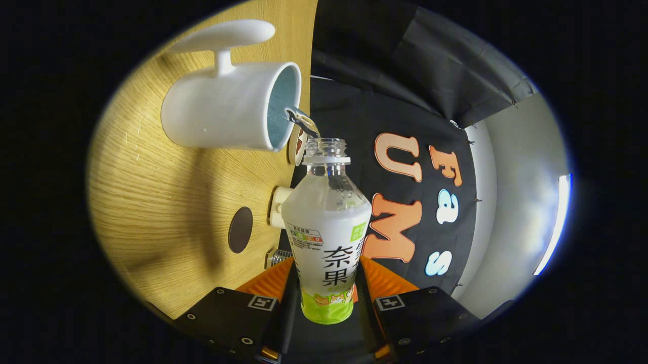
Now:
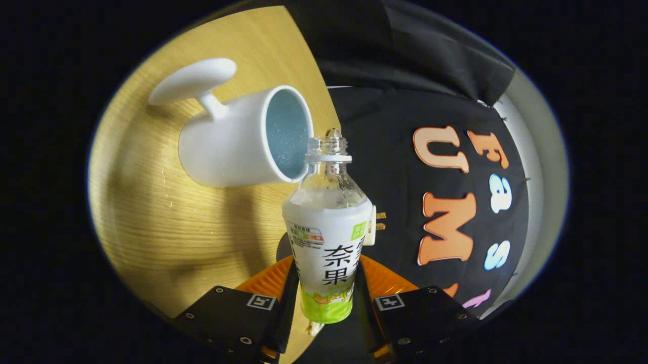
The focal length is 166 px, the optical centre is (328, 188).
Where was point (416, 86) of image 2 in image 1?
[395, 94]
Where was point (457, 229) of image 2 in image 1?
[401, 232]
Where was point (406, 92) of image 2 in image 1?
[383, 97]
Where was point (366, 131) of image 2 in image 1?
[332, 125]
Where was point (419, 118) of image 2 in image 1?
[387, 123]
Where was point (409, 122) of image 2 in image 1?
[376, 125]
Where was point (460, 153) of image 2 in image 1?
[417, 164]
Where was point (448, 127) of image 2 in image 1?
[412, 138]
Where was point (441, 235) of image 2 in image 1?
[385, 235]
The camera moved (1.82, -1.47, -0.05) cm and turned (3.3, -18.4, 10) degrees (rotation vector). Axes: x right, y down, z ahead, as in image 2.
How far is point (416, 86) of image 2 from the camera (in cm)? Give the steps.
Same point in image 1: (395, 94)
Lens distortion: too large to triangulate
Depth ≈ 71.5 cm
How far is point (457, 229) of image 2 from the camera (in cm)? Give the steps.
Same point in image 1: (401, 232)
Lens distortion: too large to triangulate
Depth ≈ 50.6 cm
